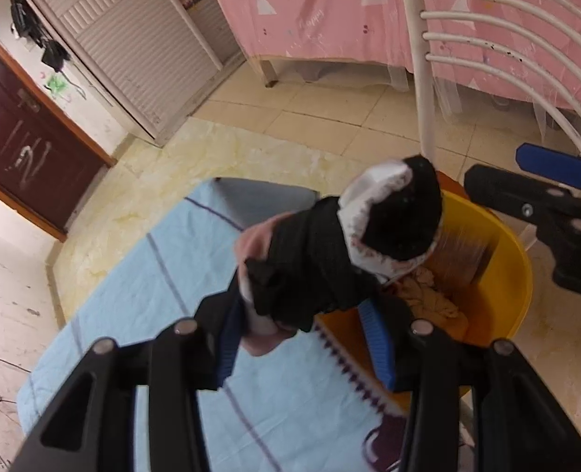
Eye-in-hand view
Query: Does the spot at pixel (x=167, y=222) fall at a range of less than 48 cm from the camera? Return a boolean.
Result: true
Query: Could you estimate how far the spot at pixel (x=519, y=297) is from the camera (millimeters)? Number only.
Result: 216
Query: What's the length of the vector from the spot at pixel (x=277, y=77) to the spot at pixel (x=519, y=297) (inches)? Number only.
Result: 71.9
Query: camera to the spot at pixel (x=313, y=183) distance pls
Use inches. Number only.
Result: 46.4
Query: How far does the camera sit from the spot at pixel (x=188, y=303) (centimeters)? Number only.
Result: 21.1
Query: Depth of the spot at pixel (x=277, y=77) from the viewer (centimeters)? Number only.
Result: 164.9
